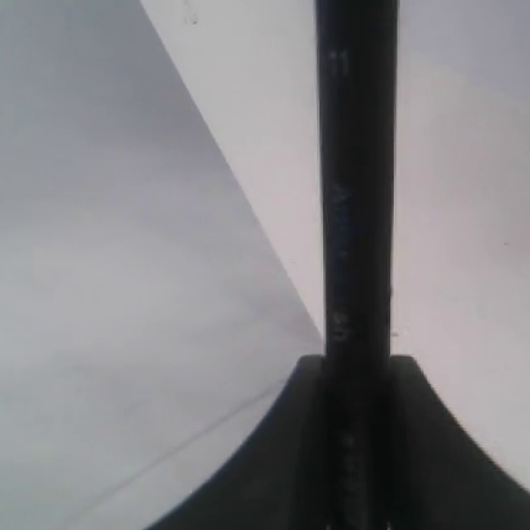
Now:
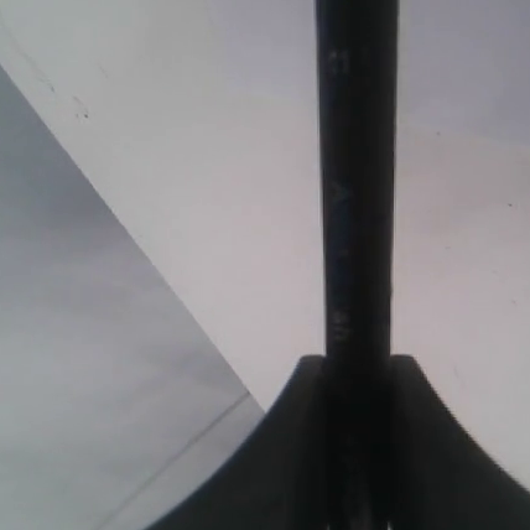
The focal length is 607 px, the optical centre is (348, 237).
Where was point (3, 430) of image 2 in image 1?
[76, 343]
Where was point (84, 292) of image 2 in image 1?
[175, 217]
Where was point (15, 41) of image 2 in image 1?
out of view
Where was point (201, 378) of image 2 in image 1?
[279, 326]
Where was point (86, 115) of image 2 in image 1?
[194, 21]
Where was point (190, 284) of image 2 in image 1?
[279, 223]
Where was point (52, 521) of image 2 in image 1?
[111, 444]
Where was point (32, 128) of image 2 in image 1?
[145, 36]
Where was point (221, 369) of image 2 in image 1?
[301, 321]
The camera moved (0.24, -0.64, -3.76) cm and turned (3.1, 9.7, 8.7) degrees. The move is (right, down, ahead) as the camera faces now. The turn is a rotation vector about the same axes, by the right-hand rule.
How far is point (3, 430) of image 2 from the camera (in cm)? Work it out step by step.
Match in image 1: (76, 343)
Lens distortion: small
Corrected for the turn = (76, 343) rotated by (-3.1, -9.7, -8.7) degrees = (-39, 442)
Parallax in x = -39 - 3 = -42 px
Pixels from centre = -39 - 348 = -387 px
Depth = (focal length * move right - pixels from centre * move ahead) / parallax = (607 * 0.24 - (-387) * (-3.76)) / (-42) = (145.68 - 1455.12) / (-42) = -1309.44 / (-42) = 31.2 cm
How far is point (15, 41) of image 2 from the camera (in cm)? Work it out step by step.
Match in image 1: out of view, so can't triangulate
Depth: about 28.1 cm
